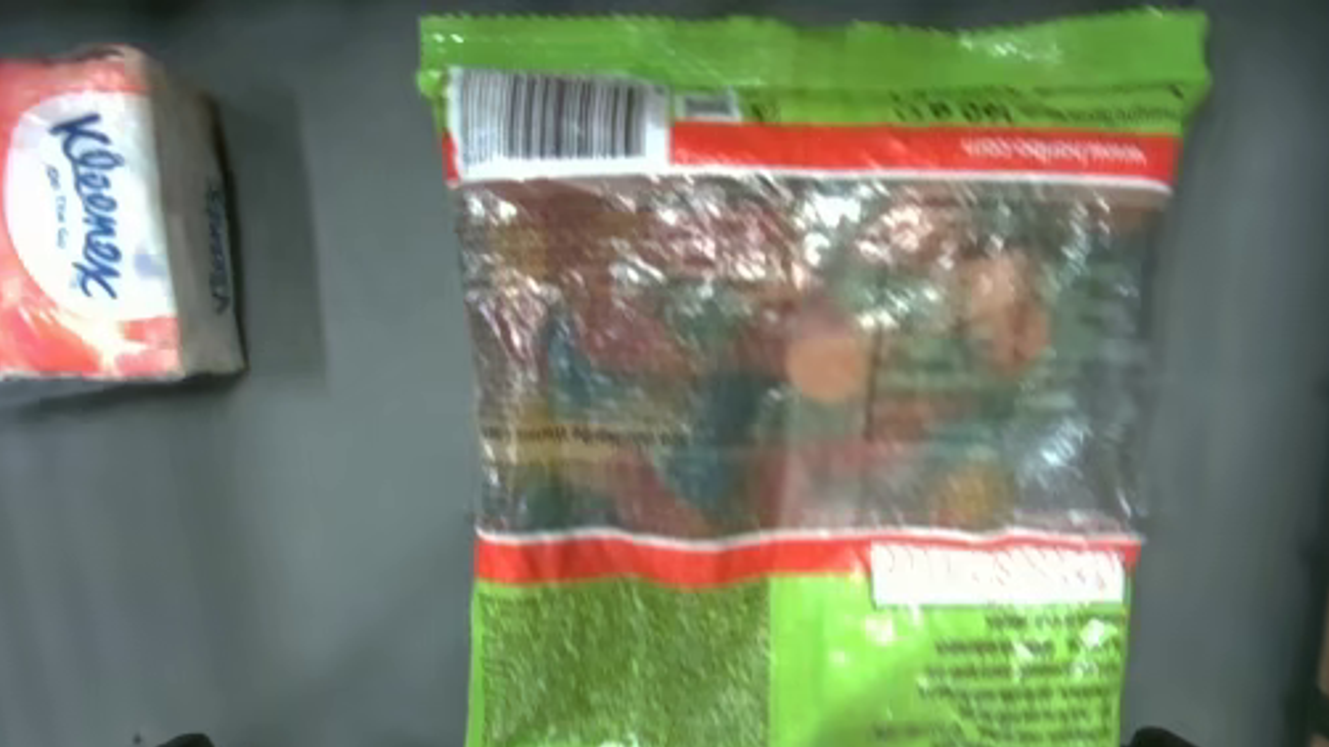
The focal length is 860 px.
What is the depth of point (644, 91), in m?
0.143
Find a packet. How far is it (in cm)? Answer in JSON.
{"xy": [25, 176], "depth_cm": 13.9}
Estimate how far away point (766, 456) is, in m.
0.157
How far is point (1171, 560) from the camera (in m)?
0.184
